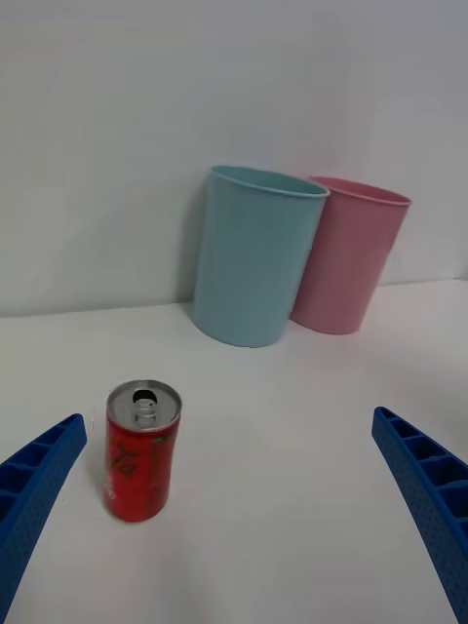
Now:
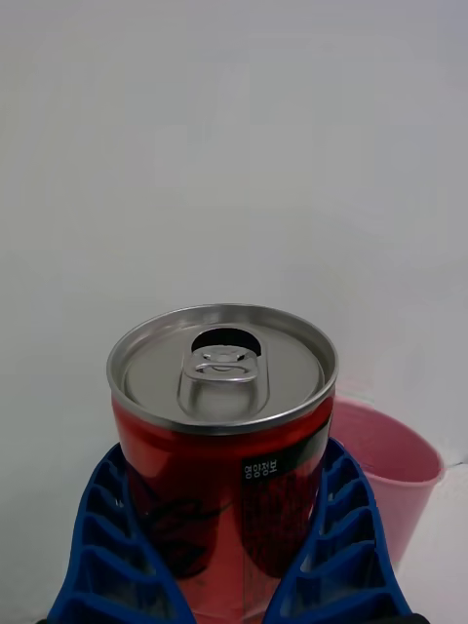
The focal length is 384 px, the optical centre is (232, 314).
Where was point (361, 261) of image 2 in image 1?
[354, 58]
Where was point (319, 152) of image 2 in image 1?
out of view
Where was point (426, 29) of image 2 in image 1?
out of view
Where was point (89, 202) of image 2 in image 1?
out of view
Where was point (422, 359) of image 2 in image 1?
[410, 164]
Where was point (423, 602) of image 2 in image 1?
[391, 329]
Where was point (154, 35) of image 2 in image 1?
out of view
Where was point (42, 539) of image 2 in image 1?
[132, 245]
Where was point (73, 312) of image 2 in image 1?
[145, 72]
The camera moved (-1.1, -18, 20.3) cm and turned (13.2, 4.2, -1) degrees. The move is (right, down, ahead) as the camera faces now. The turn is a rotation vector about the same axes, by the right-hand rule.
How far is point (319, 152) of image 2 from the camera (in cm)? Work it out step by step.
Same point in image 1: out of view, so can't triangulate
Depth by eye: about 38.2 cm
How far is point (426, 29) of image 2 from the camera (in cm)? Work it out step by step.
Same point in image 1: out of view, so can't triangulate
Depth by eye: about 40.9 cm
